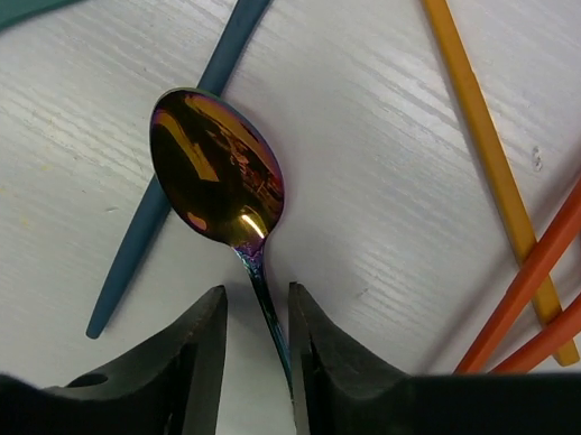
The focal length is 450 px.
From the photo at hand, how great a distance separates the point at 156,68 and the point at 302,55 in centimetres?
4.3

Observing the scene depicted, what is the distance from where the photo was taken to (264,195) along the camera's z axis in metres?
0.123

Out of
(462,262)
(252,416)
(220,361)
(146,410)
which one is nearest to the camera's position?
(146,410)

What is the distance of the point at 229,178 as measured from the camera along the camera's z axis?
119 millimetres

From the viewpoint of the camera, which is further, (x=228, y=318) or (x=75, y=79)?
(x=228, y=318)

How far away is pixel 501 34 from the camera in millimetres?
123

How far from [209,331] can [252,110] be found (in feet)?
0.217

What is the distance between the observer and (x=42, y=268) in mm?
155

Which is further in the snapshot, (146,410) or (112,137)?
(112,137)

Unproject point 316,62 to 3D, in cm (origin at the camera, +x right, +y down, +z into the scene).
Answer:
(0.7, -4.4, 12.8)

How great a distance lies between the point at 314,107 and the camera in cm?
13.2

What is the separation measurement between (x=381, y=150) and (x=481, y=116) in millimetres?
29

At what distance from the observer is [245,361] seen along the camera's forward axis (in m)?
0.164

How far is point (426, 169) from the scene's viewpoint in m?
0.137

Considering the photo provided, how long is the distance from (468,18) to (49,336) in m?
0.178

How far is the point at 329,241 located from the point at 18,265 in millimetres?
112

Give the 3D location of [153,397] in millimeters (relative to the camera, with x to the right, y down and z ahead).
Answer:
(-20, 26, 63)

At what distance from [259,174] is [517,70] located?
3.04 inches

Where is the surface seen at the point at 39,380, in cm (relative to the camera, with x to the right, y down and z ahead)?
(-10.3, 6.7, 17.3)

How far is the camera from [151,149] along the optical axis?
11.7 centimetres

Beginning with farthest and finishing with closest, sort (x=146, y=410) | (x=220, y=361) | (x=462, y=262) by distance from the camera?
(x=462, y=262) → (x=220, y=361) → (x=146, y=410)

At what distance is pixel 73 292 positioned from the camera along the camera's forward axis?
158mm

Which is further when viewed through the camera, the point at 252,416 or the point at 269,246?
the point at 252,416
